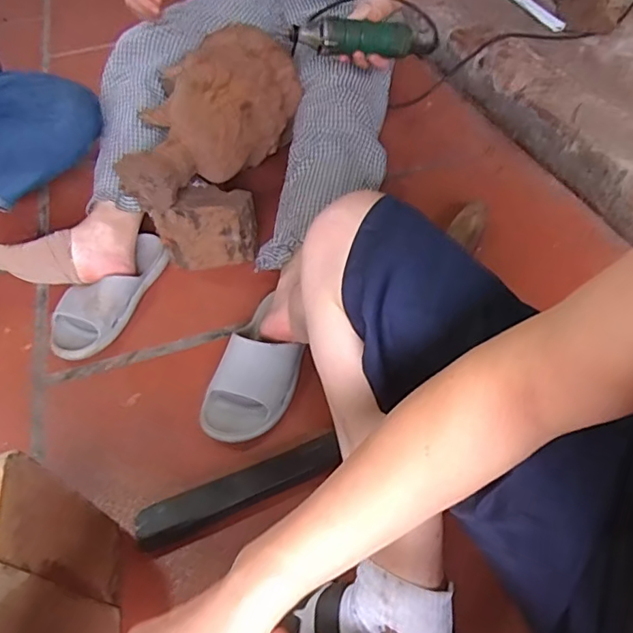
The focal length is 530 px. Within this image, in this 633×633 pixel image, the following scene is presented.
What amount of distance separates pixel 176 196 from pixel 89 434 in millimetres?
346

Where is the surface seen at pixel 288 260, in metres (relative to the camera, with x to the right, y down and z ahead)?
(-0.041, -0.080, 0.767)

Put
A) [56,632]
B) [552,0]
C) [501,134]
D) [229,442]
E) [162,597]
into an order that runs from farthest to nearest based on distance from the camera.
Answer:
[552,0] > [501,134] > [229,442] > [162,597] > [56,632]

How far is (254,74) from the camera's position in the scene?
0.853 metres

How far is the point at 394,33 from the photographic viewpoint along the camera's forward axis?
0.851m

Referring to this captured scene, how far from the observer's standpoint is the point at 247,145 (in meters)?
0.883

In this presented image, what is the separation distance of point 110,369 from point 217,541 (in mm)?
297

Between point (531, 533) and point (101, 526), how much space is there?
0.445m

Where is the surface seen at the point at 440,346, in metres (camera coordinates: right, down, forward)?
(0.095, 0.023, 0.412)

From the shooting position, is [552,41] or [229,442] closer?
[229,442]

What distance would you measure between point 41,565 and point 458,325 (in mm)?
403

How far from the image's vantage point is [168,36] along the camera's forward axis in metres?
0.933

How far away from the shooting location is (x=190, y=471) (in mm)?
668

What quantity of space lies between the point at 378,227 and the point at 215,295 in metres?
0.482

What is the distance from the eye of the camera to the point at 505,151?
41.20 inches

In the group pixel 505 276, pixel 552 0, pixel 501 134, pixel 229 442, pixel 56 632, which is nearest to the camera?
pixel 56 632

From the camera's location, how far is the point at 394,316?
0.410 meters

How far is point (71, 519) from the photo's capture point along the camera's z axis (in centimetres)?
52.1

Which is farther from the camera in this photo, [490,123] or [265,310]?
[490,123]

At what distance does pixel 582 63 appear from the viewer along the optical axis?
1114 millimetres

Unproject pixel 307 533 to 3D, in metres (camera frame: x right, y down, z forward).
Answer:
(-0.005, 0.121, 0.300)

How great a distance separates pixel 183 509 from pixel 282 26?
926 millimetres

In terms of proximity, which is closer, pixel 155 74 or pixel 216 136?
pixel 216 136
